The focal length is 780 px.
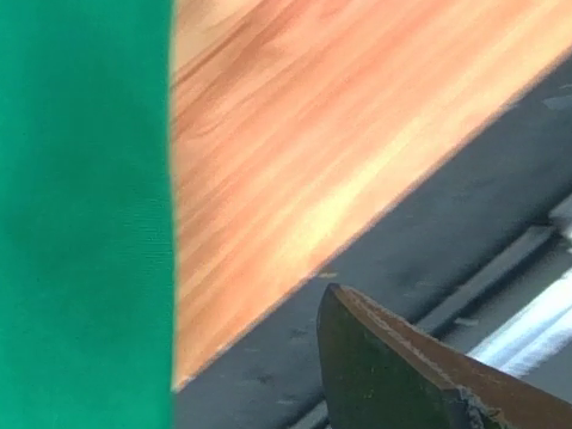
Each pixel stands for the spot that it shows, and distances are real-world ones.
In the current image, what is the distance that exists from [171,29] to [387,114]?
0.067 m

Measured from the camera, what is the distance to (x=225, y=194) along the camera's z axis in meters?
0.233

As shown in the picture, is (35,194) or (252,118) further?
(252,118)

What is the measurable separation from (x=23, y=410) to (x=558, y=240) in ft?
0.518

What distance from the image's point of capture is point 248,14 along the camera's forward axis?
0.228 m

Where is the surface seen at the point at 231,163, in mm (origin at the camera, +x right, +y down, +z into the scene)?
(-17, -15, 232)

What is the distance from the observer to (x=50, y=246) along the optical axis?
0.651 ft

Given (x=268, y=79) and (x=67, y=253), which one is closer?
(x=67, y=253)

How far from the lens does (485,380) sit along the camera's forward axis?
4.24 inches

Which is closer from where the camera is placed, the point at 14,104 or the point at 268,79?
the point at 14,104

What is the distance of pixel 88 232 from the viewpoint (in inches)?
7.93

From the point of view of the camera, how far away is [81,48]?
0.202 metres

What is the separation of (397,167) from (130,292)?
0.281 feet

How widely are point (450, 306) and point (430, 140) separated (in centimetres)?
5.1

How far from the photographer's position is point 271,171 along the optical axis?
0.233 m

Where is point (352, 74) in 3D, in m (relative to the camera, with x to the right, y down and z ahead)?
(0.018, -0.040, 0.232)

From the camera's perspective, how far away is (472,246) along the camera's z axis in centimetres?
25.0

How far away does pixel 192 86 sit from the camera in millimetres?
229

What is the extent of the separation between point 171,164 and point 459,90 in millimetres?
85

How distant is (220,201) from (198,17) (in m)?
0.055

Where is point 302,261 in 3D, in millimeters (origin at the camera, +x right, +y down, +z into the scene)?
(4, 14, 236)
